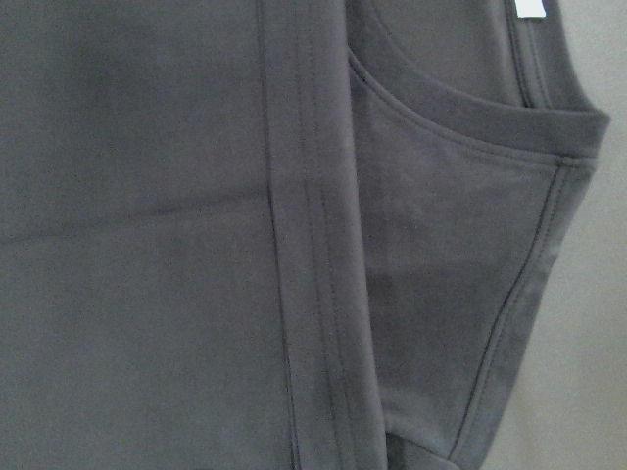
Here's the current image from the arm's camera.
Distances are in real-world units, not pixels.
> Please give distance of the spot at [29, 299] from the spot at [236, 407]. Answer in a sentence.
Between the spot at [29, 299] and the spot at [236, 407], the distance is 0.095 m.
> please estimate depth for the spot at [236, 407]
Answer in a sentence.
The image puts the spot at [236, 407] at a depth of 0.179 m.
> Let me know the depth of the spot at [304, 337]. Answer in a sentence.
The spot at [304, 337] is at a depth of 0.179 m.
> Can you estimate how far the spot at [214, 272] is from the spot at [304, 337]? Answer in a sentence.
In the real scene, the spot at [304, 337] and the spot at [214, 272] are separated by 0.044 m, point to point.
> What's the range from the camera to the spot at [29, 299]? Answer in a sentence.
From the viewpoint of this photo, the spot at [29, 299] is 0.184 m away.
